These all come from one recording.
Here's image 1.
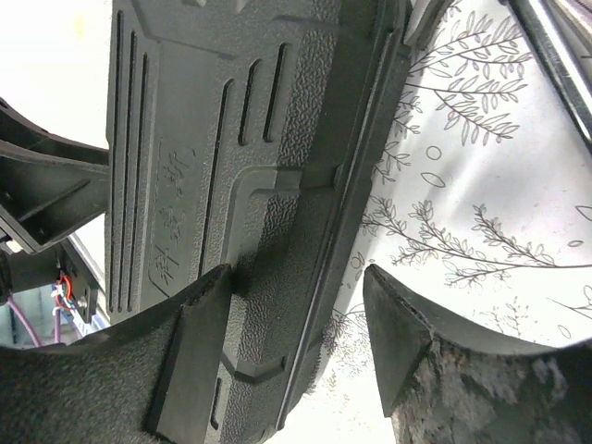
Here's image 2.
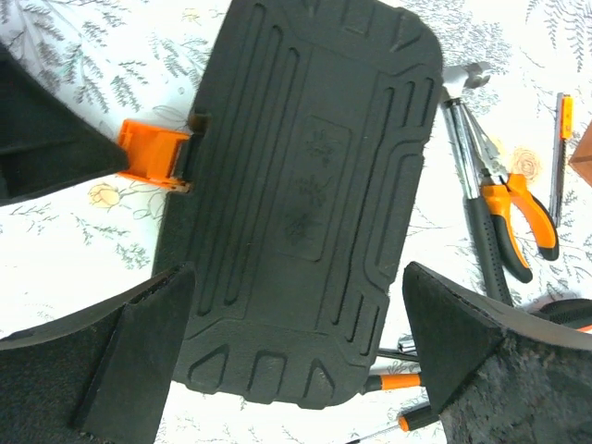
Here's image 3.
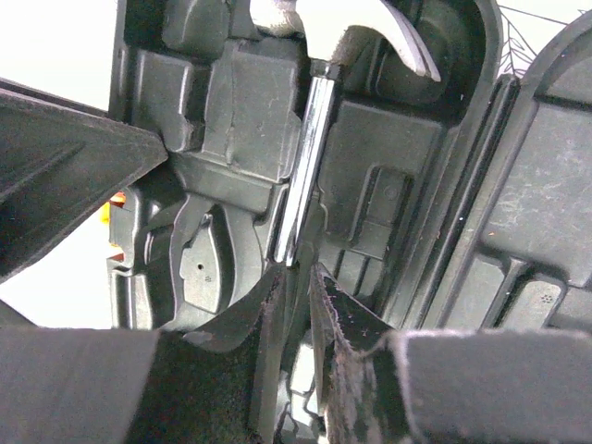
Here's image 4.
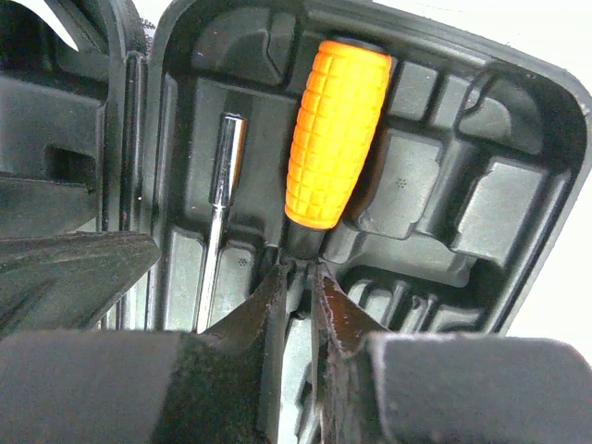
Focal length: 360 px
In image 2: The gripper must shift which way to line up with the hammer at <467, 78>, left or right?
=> right
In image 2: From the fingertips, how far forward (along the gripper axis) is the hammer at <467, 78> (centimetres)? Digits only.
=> 19.8
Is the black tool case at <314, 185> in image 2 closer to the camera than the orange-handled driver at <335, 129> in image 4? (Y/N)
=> N
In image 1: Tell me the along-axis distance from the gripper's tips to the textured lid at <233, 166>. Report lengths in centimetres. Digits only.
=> 2.3
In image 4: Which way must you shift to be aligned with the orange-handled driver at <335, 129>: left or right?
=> right
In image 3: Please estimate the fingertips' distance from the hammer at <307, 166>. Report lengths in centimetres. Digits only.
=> 4.3
